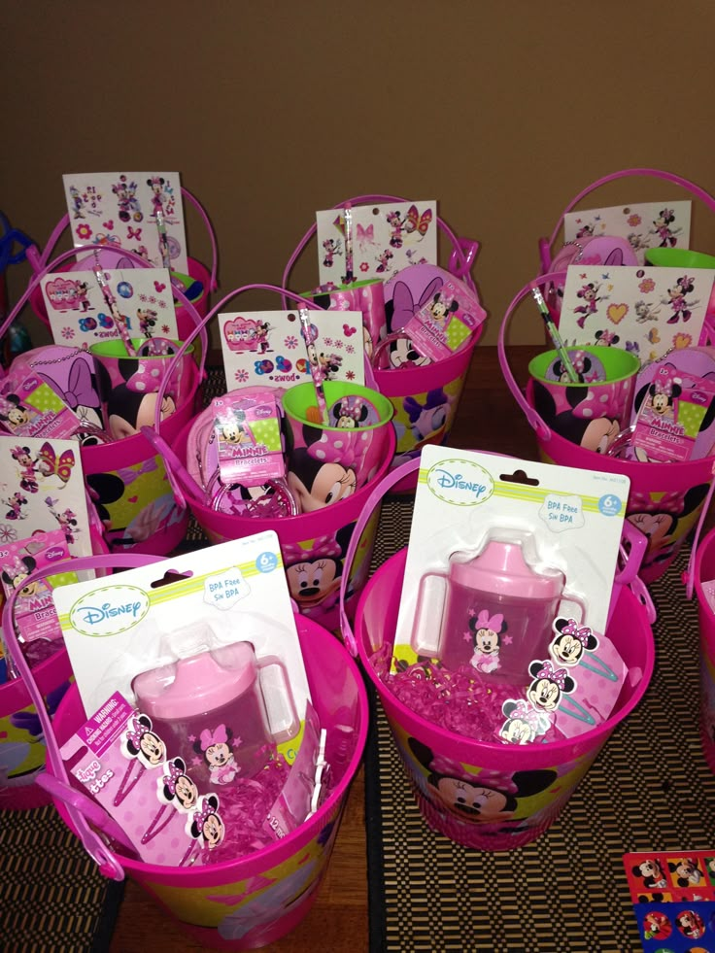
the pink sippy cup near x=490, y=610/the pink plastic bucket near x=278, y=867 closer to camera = The pink plastic bucket.
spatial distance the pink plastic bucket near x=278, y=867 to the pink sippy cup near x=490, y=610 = 20.8 centimetres.
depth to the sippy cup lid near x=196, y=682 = 59.9 centimetres.
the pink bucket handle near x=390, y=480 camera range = 62.7 centimetres.
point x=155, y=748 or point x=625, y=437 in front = Point x=155, y=748.
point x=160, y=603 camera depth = 59.9 centimetres.
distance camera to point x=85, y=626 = 58.3 centimetres.
